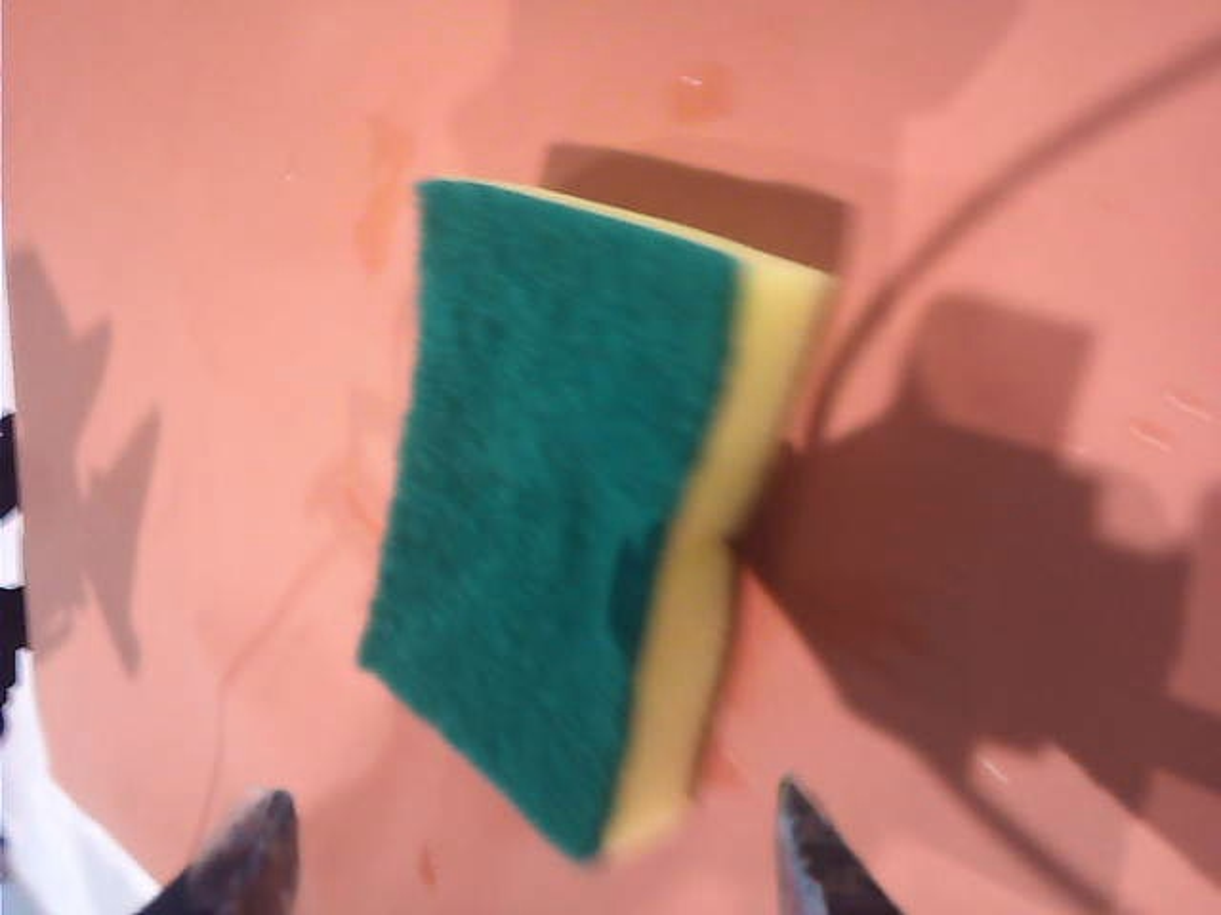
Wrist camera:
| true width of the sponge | 66 mm |
